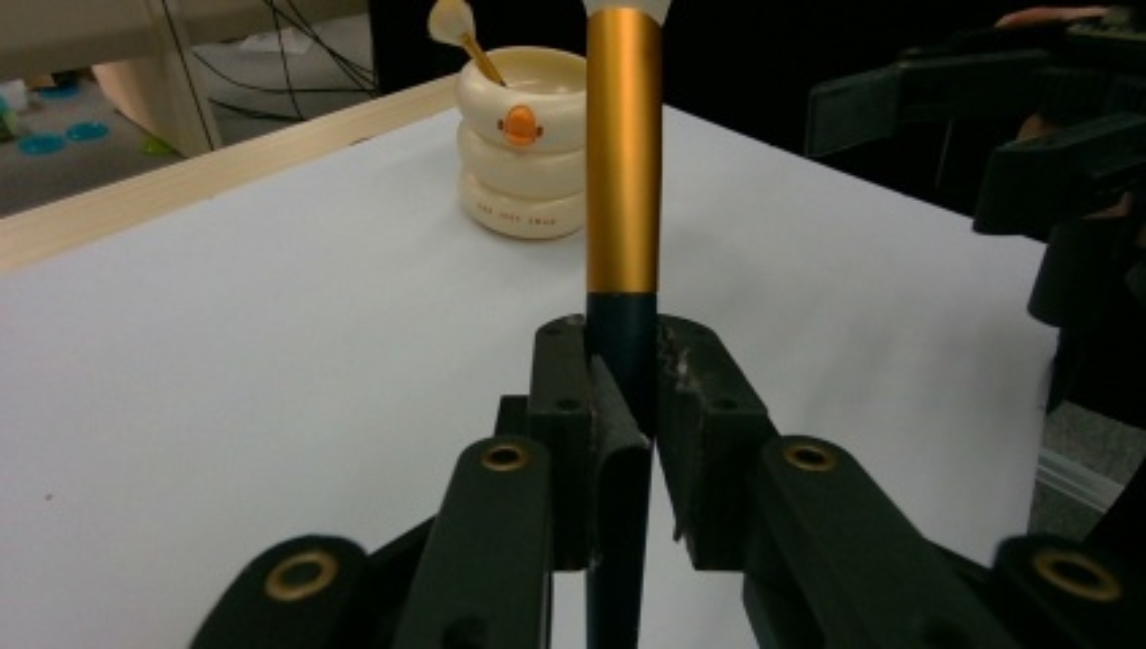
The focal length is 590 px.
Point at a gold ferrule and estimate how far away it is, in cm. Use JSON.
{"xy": [623, 101], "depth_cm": 8.6}
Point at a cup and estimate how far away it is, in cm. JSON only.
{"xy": [522, 114], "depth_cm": 33.5}
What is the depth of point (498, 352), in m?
0.325
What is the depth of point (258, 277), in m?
0.350
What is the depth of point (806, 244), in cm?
43.5
